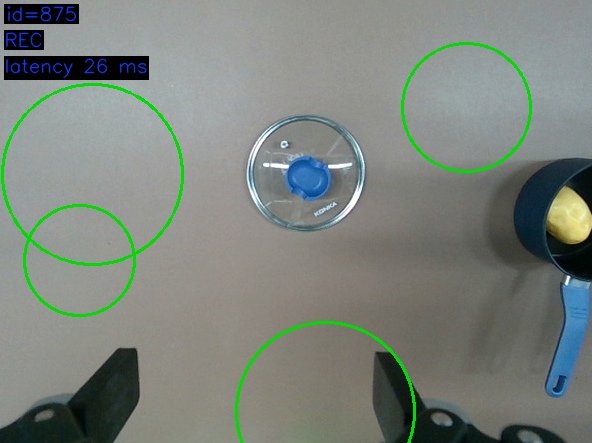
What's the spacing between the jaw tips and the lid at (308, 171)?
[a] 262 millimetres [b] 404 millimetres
[b] 404 millimetres
